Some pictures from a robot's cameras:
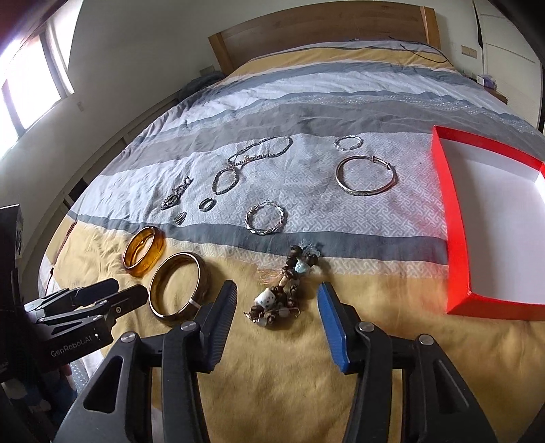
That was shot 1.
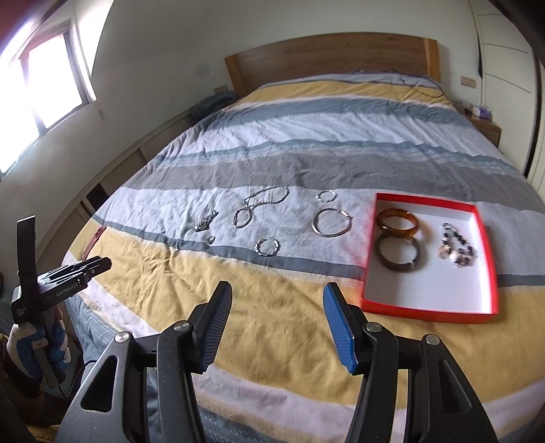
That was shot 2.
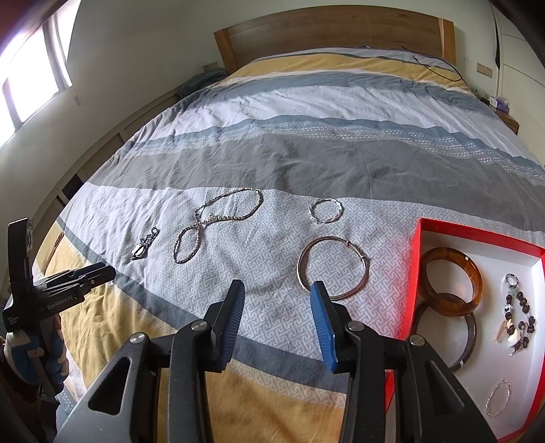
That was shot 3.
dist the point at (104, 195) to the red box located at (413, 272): 70 centimetres
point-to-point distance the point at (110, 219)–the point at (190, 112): 69 centimetres
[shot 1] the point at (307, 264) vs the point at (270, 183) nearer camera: the point at (307, 264)
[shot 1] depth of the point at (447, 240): 13 centimetres
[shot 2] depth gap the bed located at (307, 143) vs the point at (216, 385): 40 centimetres
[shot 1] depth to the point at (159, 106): 139 centimetres
